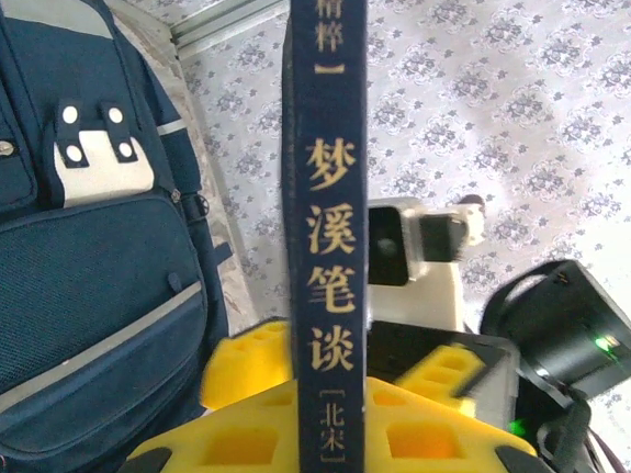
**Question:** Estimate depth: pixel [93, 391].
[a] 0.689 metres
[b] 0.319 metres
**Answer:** [b] 0.319 metres

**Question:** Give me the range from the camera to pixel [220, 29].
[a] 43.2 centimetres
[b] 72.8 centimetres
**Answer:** [b] 72.8 centimetres

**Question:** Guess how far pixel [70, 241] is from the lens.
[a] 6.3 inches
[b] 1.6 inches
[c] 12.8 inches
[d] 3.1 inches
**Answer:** [c] 12.8 inches

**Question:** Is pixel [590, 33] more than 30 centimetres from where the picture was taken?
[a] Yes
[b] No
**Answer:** [a] Yes

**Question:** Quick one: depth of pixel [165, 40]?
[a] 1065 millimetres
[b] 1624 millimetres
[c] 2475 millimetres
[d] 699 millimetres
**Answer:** [d] 699 millimetres

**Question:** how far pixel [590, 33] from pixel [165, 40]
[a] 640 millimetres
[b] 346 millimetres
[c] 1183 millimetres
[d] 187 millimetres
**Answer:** [a] 640 millimetres

